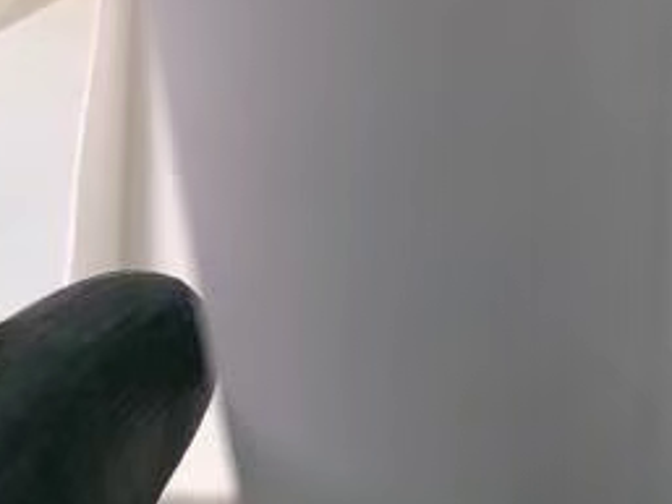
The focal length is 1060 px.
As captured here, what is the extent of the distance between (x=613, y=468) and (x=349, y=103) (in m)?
0.029

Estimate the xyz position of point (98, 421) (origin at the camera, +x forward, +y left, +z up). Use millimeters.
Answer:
(80, 17, -12)

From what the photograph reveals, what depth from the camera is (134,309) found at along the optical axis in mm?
86

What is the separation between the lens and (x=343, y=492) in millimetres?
69

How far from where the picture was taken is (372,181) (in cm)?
6.0

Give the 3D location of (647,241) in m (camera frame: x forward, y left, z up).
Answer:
(0.061, -0.019, 0.001)

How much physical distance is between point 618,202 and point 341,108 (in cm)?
1.7

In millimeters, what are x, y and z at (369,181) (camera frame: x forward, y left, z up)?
(60, -2, 4)

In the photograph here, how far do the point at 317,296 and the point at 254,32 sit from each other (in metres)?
0.017

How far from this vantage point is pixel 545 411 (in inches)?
2.51

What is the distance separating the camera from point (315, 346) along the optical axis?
6.6 cm

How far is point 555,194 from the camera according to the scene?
0.057 meters

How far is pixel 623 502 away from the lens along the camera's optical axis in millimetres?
69

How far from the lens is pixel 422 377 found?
6.3 cm

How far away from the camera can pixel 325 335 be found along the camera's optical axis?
0.214 feet

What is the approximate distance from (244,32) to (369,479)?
0.095 ft
